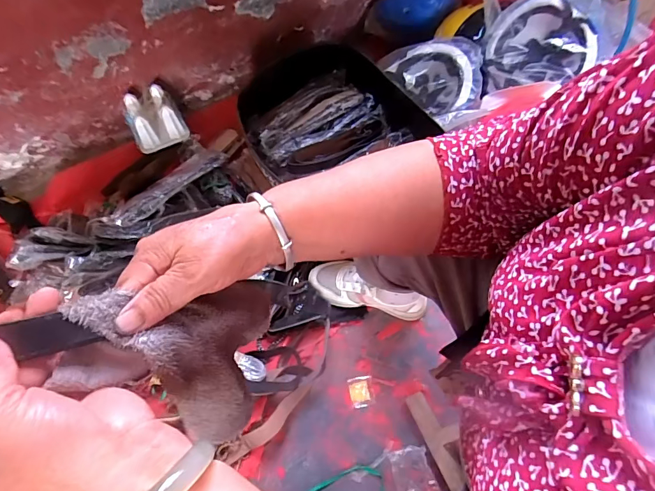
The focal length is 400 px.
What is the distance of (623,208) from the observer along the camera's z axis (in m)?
0.22

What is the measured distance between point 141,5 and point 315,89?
0.39 meters

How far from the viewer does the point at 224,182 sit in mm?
892

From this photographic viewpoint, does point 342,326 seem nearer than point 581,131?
No

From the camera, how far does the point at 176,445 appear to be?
217 mm

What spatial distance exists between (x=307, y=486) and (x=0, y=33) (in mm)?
985

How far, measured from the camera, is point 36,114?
859 millimetres

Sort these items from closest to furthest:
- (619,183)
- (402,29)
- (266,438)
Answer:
(619,183) < (266,438) < (402,29)

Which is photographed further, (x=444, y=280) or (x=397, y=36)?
(x=397, y=36)

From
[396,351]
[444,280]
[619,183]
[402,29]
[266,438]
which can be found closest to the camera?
[619,183]

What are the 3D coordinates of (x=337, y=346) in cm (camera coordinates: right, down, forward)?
(1.9, 20.3, 80.2)

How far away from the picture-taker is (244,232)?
0.27 m

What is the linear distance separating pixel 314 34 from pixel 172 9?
387 mm

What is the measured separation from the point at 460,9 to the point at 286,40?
442mm

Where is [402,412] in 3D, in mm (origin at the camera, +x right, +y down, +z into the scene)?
(139, 311, 748)

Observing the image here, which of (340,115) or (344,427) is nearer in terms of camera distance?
(344,427)

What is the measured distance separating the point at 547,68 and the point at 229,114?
2.688 feet

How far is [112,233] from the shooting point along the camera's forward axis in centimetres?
78.0

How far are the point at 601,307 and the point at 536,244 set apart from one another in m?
0.09

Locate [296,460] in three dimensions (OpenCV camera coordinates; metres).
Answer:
(-0.057, 0.387, 0.713)

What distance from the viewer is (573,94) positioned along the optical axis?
254mm

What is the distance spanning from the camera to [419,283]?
0.48m

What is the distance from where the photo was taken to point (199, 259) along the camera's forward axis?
0.25 m
